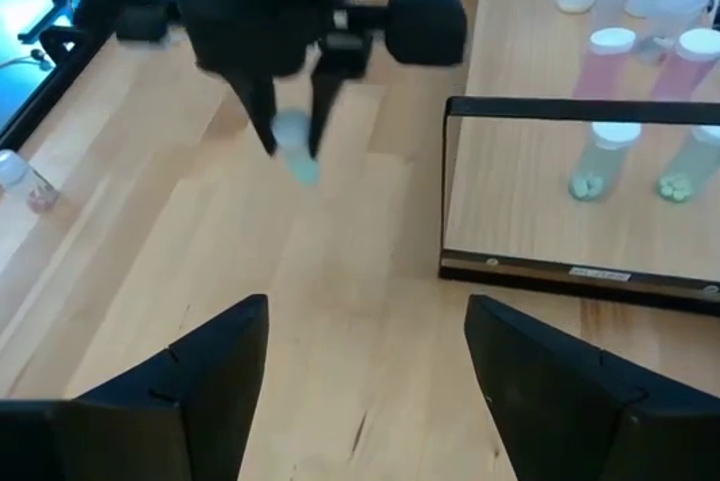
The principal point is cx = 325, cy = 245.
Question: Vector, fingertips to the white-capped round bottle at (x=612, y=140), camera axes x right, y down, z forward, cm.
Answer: (16.2, -8.2, 15.1)

